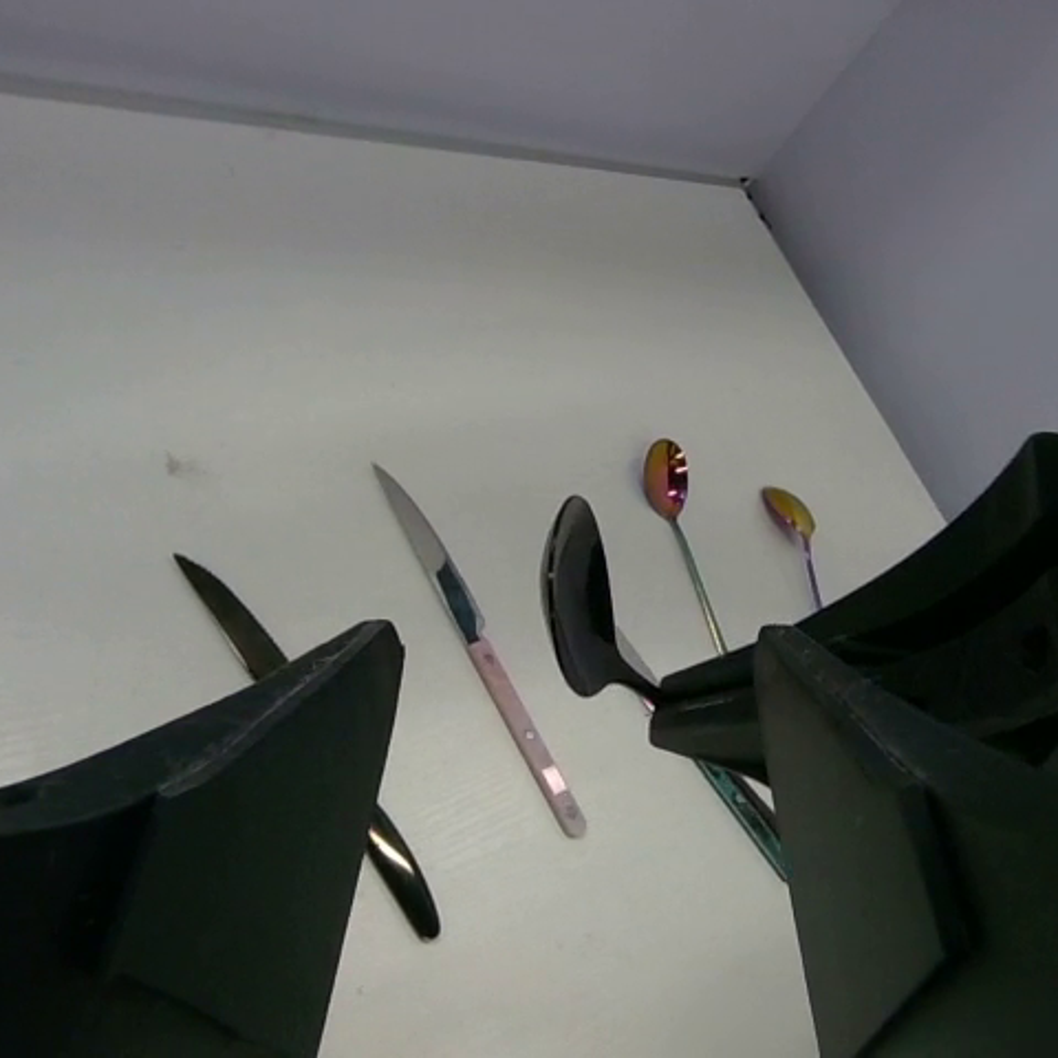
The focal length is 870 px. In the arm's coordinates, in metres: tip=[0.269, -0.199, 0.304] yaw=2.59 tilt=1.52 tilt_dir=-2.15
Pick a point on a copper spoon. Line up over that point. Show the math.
Copper spoon: at (664, 472)
Where the gripper would land: (238, 936)
Offset right in the picture ≈ 0.196 m
Offset up in the picture ≈ 0.308 m
Picture right, in the arm's axes = (cos(yaw), sin(yaw)) = (cos(2.59), sin(2.59)) = (-0.852, 0.524)
Picture up, in the arm's axes = (-sin(yaw), cos(yaw)) = (-0.524, -0.852)
Move = offset right · picture right + offset up · picture up = 0.196 · (-0.852, 0.524) + 0.308 · (-0.524, -0.852) = (-0.328, -0.160) m
Goal = tip + move = (0.269, -0.199) + (-0.328, -0.160) = (-0.059, -0.359) m
Distance to move = √((-0.328)² + (-0.160)²) = 0.365 m
Lined up before the move (within 0.02 m)? 0.365 ≥ 0.02, so no
